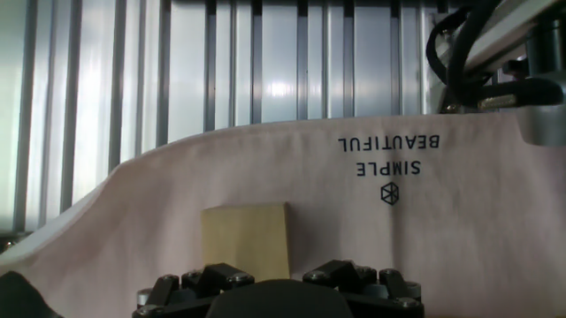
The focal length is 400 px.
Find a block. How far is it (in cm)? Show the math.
Pixel: (244, 230)
Endpoints: (203, 245), (286, 241)
Size in the image = sqrt((286 - 203)**2 + (245 - 241)**2) = 83 px
Actual size ~ 5.8 cm
Distance = focal length * actual size / size in the image = 400 * 5.8 / 83 = 28.0 cm
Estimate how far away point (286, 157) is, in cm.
33.2
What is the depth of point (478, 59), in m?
0.263
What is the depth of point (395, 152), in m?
0.327
